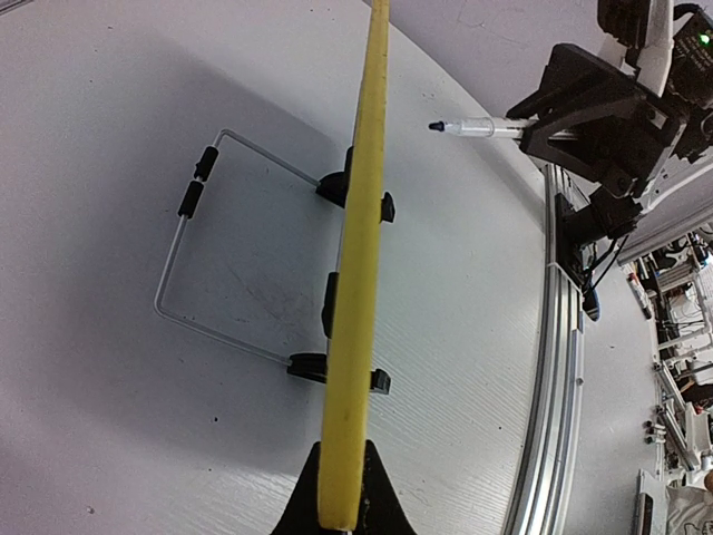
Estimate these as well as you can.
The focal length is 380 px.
point (x=535, y=381) depth = 40.0cm.
nearest pick (point (x=133, y=348), point (x=176, y=227)) = Point (x=133, y=348).
distance from camera to point (x=160, y=45) = 30.1cm.
point (x=71, y=95) depth = 23.2cm.
range to point (x=471, y=397) = 33.1cm.
camera depth of point (x=388, y=431) = 27.0cm.
point (x=160, y=45) to point (x=535, y=381) straight line = 55.0cm.
line length point (x=176, y=227) to point (x=471, y=397) = 29.4cm.
